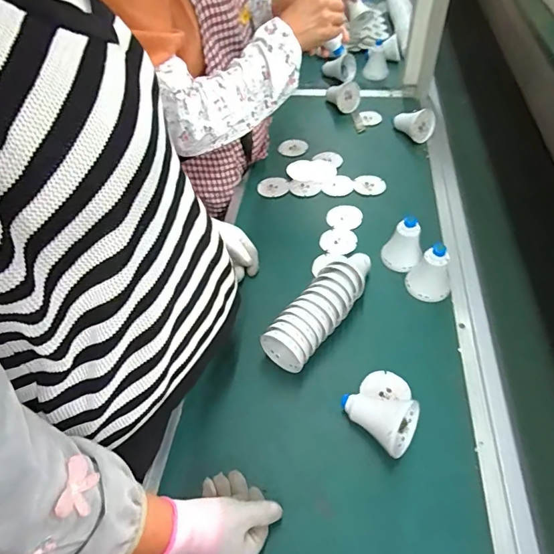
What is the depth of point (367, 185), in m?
0.819
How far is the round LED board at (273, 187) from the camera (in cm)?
83.3
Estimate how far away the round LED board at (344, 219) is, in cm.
76.5
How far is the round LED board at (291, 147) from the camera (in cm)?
91.4
